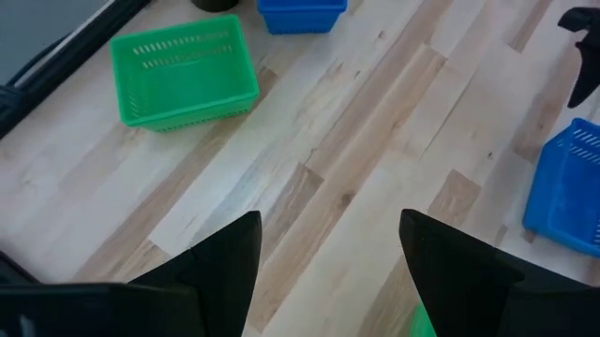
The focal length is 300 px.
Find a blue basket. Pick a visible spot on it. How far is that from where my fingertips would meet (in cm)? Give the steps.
Where the fingertips would meet: at (331, 224), depth ~ 11.0 cm
Blue basket: at (561, 215), depth ~ 40.4 cm
Forward = object depth - fingertip depth = 40.4 - 11.0 = 29.4 cm
Right of the fingertips ~ 33.7 cm
Down from the fingertips ~ 4.0 cm
Straight-line distance = sqrt(forward**2 + right**2 + down**2) = sqrt(29.4**2 + 33.7**2 + 4.0**2) = 44.9 cm
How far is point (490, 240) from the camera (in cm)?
39.2
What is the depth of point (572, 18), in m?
0.36
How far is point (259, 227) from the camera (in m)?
0.10
